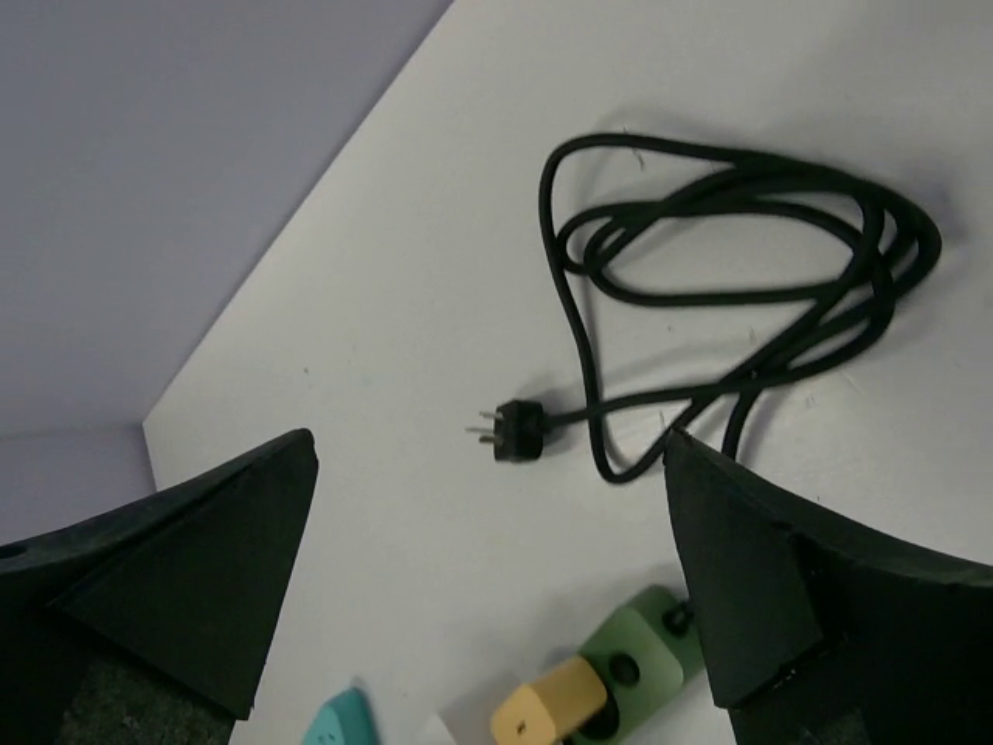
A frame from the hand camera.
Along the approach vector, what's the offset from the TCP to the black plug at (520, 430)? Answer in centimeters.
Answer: I'd say 11.0 centimeters.
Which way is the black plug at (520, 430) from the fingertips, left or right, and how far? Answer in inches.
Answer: About 0.4 inches right.
